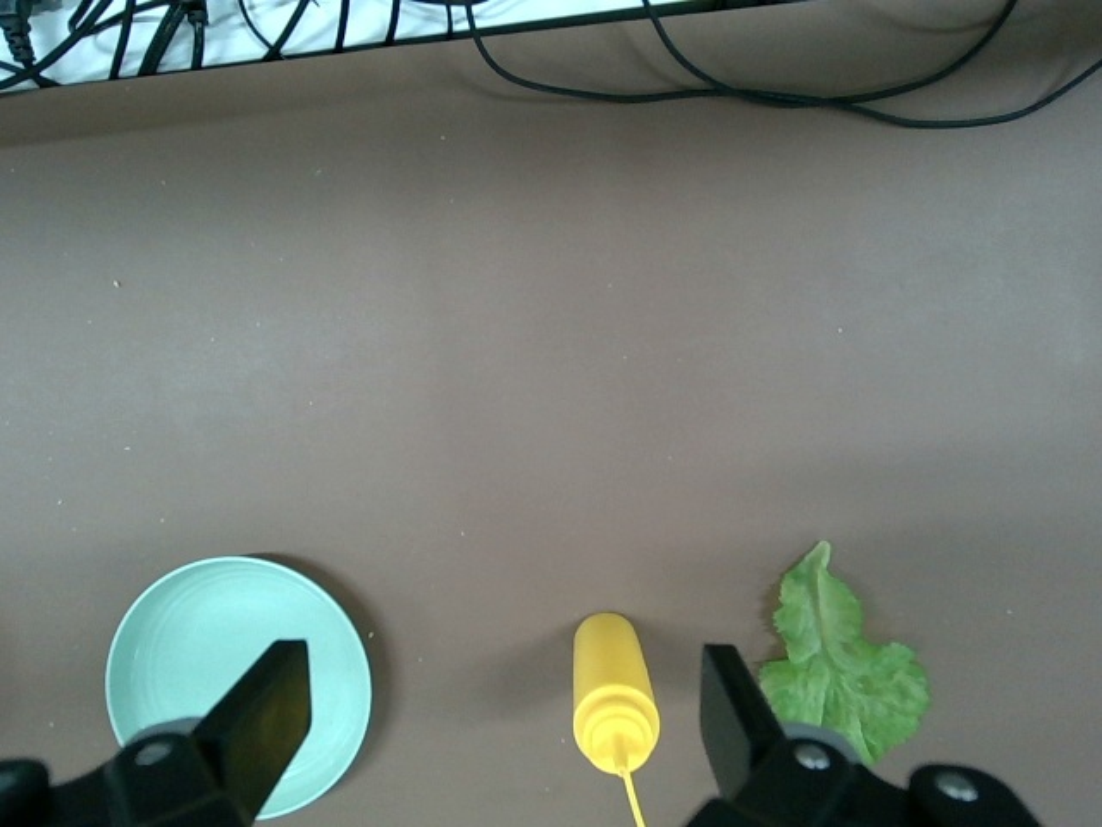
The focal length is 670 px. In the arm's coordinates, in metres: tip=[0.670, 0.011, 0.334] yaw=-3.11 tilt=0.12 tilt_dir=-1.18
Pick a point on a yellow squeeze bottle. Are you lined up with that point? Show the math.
Yellow squeeze bottle: pixel (613, 696)
Spot straight below the gripper: (556, 494)
Offset right in the image: about 0.034 m
Offset up in the image: about -0.095 m
Image right, in the arm's axes = (cos(yaw), sin(yaw)) = (cos(-3.11), sin(-3.11)) = (-1.000, -0.032)
Image up, in the arm's axes = (-sin(yaw), cos(yaw)) = (0.032, -1.000)
Move = offset right * image right + offset up * image up = 0.034 * (-1.000, -0.032) + (-0.095) * (0.032, -1.000) = (-0.037, 0.094) m
Goal = tip + move = (0.670, 0.011) + (-0.037, 0.094) = (0.633, 0.105) m
Length of the move = sqrt((-0.037)^2 + 0.094^2) = 0.101 m
Lined up (within 0.02 m)? 0.101 >= 0.02, so no
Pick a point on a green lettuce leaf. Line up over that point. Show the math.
Green lettuce leaf: pixel (839, 681)
Spot straight below the gripper: (556, 494)
Offset right in the image: about 0.205 m
Offset up in the image: about -0.139 m
Image right, in the arm's axes = (cos(yaw), sin(yaw)) = (cos(-3.11), sin(-3.11)) = (-1.000, -0.032)
Image up, in the arm's axes = (-sin(yaw), cos(yaw)) = (0.032, -1.000)
Move = offset right * image right + offset up * image up = 0.205 * (-1.000, -0.032) + (-0.139) * (0.032, -1.000) = (-0.209, 0.132) m
Goal = tip + move = (0.670, 0.011) + (-0.209, 0.132) = (0.461, 0.143) m
Length of the move = sqrt((-0.209)^2 + 0.132^2) = 0.247 m
Lined up already (within 0.02 m)? 0.247 >= 0.02, so no
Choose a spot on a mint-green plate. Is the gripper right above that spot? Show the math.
Mint-green plate: pixel (209, 619)
Spot straight below the gripper: (556, 494)
Offset right in the image: about -0.267 m
Offset up in the image: about -0.092 m
Image right, in the arm's axes = (cos(yaw), sin(yaw)) = (cos(-3.11), sin(-3.11)) = (-1.000, -0.032)
Image up, in the arm's axes = (-sin(yaw), cos(yaw)) = (0.032, -1.000)
Move = offset right * image right + offset up * image up = -0.267 * (-1.000, -0.032) + (-0.092) * (0.032, -1.000) = (0.264, 0.101) m
Goal = tip + move = (0.670, 0.011) + (0.264, 0.101) = (0.934, 0.112) m
Length of the move = sqrt(0.264^2 + 0.101^2) = 0.283 m
Lined up (within 0.02 m)? 0.283 >= 0.02, so no
